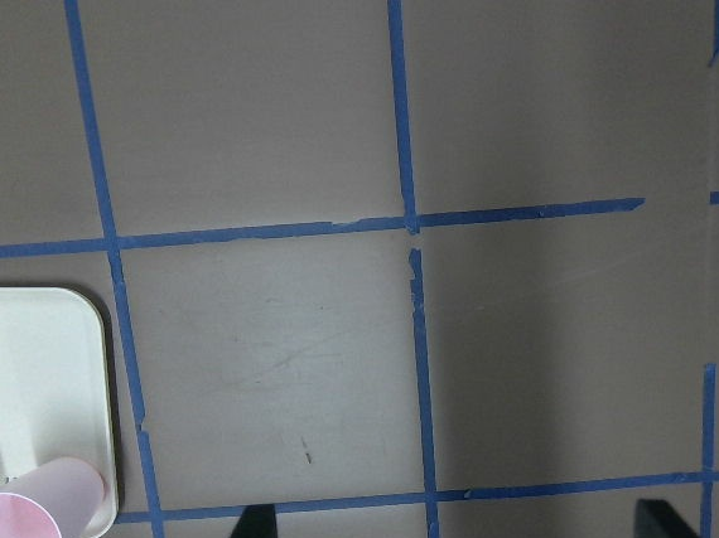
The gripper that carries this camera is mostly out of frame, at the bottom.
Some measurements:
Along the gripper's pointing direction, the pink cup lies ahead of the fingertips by 0.254 m.
